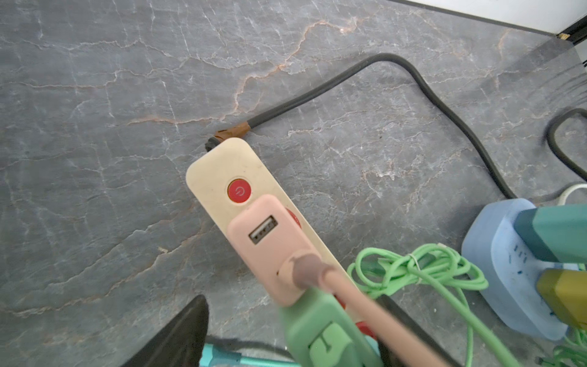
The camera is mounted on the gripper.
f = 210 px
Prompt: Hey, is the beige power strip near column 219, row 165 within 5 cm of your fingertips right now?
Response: no

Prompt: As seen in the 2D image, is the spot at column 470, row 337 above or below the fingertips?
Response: below

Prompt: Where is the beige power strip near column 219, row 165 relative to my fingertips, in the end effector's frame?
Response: 4.7 cm to the left, 3.9 cm up, 6.2 cm forward

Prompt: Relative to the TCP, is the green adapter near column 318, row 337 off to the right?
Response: yes

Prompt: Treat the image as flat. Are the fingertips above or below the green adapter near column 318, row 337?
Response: above

